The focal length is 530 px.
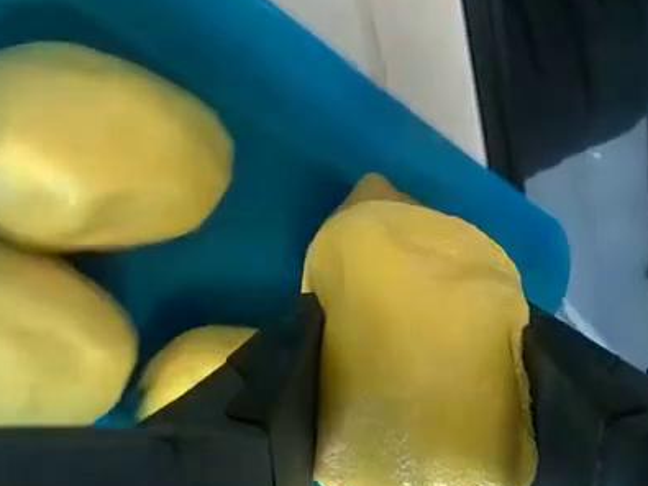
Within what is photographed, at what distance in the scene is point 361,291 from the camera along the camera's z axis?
97mm

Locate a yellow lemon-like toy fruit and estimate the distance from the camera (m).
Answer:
(415, 347), 0.089 m

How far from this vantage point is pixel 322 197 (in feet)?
0.66

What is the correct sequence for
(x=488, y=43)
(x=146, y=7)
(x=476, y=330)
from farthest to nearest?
1. (x=488, y=43)
2. (x=146, y=7)
3. (x=476, y=330)

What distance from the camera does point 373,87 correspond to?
0.15 m

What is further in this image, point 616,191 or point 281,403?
point 616,191

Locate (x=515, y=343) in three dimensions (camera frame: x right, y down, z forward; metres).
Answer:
(0.033, 0.017, 0.089)

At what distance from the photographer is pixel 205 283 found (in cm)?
18.7

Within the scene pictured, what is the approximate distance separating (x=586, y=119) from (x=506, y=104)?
130 millimetres

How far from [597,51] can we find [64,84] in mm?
321

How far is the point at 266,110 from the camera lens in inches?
7.16

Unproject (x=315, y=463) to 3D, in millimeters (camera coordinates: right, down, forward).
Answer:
(-1, 38, 93)

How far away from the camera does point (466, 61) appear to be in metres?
0.23

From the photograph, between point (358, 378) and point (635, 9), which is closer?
point (358, 378)

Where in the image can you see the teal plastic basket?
(374, 110)

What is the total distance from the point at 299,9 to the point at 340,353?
0.14m

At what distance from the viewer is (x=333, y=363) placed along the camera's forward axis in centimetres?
9.4

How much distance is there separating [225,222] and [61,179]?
2.85 inches

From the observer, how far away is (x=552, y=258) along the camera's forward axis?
180 mm
